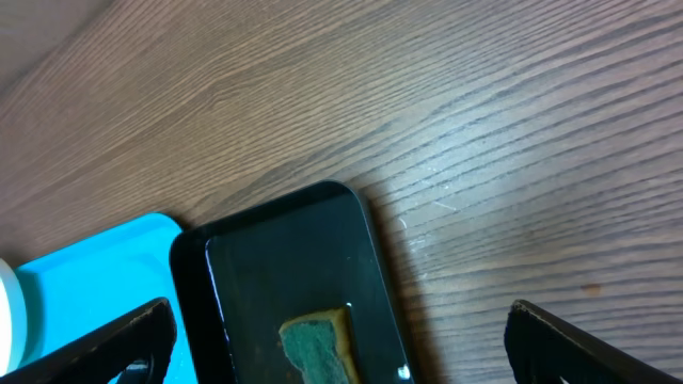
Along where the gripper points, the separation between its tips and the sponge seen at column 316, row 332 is 117 mm.
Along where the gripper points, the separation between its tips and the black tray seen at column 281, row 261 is 176 mm.
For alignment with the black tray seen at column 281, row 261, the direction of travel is left.
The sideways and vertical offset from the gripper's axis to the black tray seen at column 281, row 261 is 51 mm left and 110 mm down.
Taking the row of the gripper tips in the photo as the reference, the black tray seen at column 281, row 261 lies above it.
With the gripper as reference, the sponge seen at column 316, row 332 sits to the left.
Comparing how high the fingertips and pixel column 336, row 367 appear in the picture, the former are higher.
